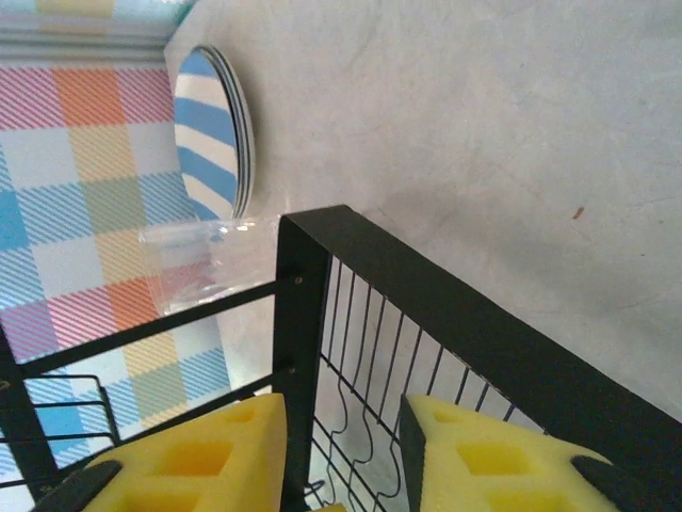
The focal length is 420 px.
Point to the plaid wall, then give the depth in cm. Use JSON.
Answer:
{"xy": [85, 160], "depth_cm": 67.8}

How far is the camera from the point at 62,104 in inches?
25.71

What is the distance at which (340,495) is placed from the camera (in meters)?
0.48

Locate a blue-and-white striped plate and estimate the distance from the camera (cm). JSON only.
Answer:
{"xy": [208, 139], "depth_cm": 48.4}

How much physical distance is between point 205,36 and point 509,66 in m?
0.43

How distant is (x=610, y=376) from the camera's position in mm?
192

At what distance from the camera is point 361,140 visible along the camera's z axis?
12.01 inches

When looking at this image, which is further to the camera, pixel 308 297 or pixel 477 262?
pixel 308 297

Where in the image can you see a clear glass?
(197, 267)

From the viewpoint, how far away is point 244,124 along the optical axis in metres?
0.41

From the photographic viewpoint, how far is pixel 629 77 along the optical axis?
0.16 meters

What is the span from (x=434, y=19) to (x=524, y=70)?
6.6cm

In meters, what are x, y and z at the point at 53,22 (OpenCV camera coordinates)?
(-0.394, -0.327, 0.580)

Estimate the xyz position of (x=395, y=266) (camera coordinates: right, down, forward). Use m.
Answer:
(0.035, 0.005, 0.243)

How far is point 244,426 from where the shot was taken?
0.07m

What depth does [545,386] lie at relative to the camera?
16.8 centimetres

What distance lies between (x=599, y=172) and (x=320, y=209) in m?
0.18

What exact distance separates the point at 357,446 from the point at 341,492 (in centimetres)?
10.0

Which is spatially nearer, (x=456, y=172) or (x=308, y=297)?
(x=456, y=172)

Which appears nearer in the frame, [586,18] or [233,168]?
[586,18]

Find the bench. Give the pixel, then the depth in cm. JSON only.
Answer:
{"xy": [480, 128], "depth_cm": 22.0}
